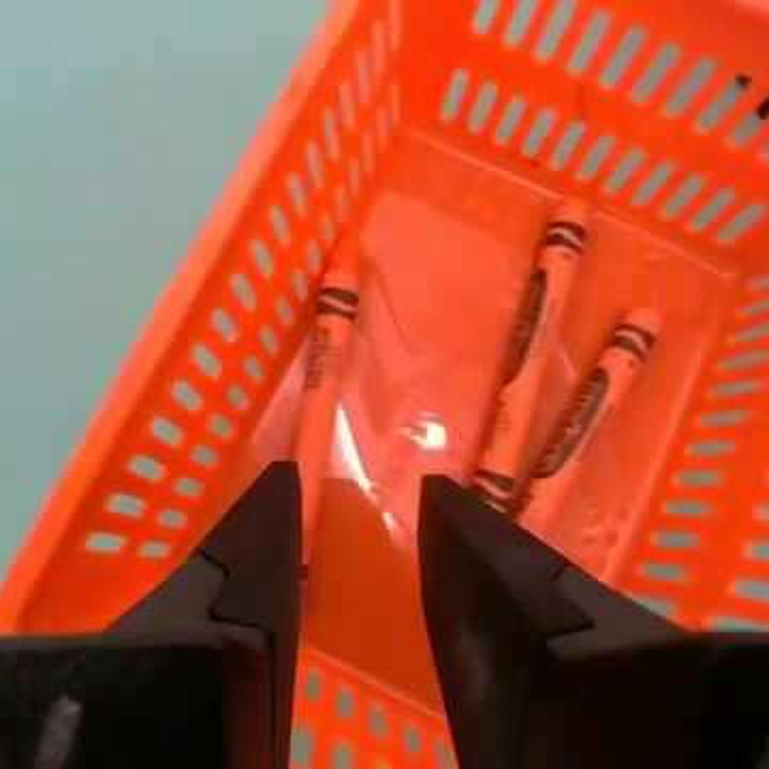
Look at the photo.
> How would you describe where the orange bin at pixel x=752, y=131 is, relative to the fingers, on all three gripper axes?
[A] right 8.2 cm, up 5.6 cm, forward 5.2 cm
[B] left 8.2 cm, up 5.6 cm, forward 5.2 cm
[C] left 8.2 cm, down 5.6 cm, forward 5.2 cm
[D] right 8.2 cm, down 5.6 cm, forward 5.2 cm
A
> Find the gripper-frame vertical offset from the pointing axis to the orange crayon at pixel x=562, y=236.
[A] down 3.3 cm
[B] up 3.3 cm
B
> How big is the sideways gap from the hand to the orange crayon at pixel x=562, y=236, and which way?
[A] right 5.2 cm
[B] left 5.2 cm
A
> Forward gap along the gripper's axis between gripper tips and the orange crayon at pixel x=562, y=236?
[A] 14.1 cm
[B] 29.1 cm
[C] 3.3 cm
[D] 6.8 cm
D
